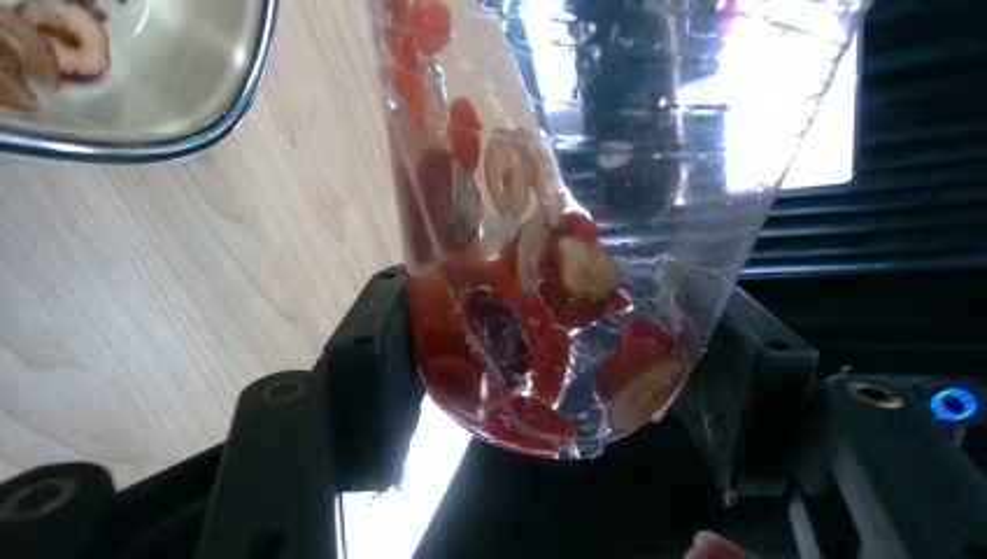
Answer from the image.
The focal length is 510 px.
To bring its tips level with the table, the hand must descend 19 centimetres.
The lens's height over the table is 23 centimetres.
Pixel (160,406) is 0 centimetres above the table.
